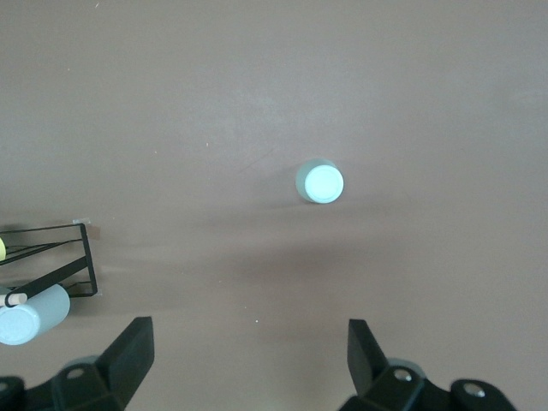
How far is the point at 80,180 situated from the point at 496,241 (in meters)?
0.733

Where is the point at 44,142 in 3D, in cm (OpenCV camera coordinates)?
(-39.3, -10.9, 55.5)

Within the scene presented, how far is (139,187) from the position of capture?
1.859ft

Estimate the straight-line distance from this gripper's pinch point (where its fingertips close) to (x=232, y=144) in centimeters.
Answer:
42.9

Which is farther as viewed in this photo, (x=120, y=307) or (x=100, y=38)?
(x=120, y=307)

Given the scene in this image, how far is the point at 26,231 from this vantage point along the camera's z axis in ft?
1.896

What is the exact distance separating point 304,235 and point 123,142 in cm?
34.5

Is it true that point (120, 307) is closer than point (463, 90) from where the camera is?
No

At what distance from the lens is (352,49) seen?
0.531 meters

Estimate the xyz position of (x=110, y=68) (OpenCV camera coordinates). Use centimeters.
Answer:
(-27.1, -22.7, 53.7)

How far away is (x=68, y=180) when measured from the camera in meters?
0.565

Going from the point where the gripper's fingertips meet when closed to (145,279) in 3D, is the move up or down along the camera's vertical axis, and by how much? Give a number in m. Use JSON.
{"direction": "down", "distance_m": 0.071}

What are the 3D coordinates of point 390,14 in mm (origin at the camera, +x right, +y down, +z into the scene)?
(181, -305, 522)

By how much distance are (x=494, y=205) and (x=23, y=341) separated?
761 mm

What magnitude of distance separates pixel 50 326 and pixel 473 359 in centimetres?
72.3

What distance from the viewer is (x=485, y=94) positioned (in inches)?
21.29

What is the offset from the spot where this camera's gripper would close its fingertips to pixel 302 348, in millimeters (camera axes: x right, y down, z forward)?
(60, 204, 448)

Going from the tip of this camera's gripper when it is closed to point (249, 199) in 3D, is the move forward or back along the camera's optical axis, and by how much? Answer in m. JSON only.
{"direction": "forward", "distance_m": 0.406}

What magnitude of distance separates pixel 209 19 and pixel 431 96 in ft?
1.253

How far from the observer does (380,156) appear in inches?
21.95

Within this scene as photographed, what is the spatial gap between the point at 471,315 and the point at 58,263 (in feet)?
2.468

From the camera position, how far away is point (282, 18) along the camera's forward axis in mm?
524

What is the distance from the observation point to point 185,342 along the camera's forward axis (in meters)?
0.610

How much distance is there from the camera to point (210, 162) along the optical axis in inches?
22.05

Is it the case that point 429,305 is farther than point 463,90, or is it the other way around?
point 429,305
